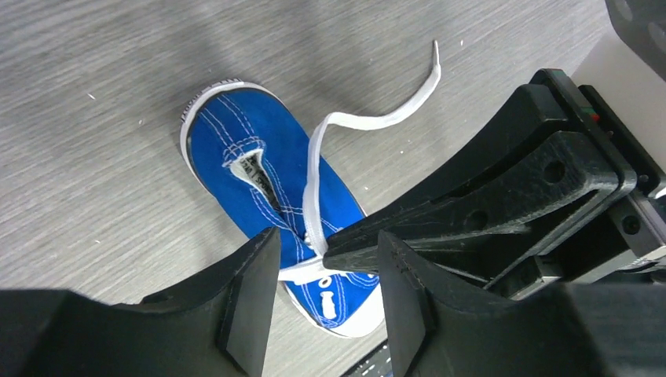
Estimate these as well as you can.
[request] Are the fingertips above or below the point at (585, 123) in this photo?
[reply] The fingertips appear below the point at (585, 123) in the photo.
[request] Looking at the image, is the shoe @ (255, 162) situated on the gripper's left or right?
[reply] Left for the shoe @ (255, 162).
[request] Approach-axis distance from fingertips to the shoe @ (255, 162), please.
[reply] 3.0 cm along the approach axis.
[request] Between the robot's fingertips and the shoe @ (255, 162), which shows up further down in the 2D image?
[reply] In the 2D image, the robot's fingertips appear further down.
